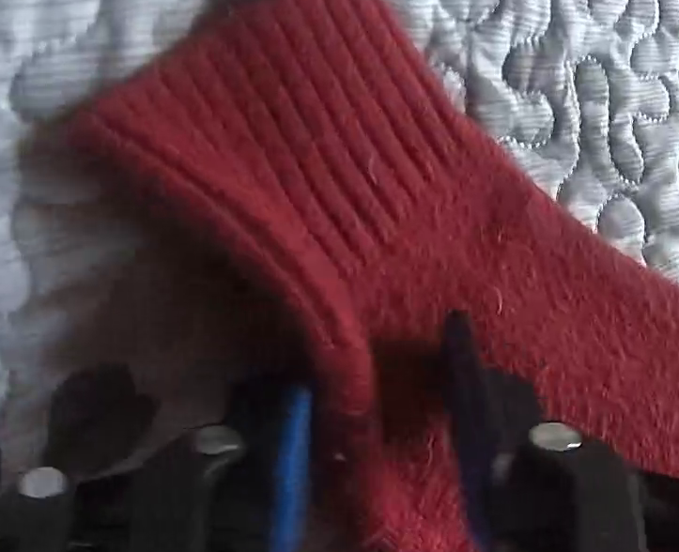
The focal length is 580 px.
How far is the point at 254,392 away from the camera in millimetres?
97

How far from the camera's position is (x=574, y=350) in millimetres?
125

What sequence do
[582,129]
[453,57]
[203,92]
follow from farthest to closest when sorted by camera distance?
1. [582,129]
2. [453,57]
3. [203,92]

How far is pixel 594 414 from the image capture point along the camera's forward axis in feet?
0.396

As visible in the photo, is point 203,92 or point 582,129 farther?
point 582,129

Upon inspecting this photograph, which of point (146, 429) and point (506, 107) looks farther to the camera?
point (506, 107)

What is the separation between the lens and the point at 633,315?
0.131m

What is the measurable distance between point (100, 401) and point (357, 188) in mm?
70

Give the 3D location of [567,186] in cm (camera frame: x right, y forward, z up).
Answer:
(6.7, 15.7, 2.5)

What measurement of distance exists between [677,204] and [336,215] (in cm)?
13.2

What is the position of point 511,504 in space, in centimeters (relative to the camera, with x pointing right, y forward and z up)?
(2.3, 7.4, -3.3)

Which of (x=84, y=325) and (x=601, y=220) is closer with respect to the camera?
(x=84, y=325)

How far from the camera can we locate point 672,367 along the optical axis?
12.7 cm

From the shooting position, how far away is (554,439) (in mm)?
77

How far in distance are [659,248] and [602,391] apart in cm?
7.1

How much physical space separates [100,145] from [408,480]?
0.085 meters

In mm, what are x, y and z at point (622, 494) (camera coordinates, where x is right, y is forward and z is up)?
(36, 65, -30)

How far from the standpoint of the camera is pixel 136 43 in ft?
0.322

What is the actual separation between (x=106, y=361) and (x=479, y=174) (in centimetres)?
9.3

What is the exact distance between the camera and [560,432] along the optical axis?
79 millimetres

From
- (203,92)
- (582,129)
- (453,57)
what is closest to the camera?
(203,92)

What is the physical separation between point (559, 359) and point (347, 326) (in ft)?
0.174

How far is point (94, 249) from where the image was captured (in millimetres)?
105
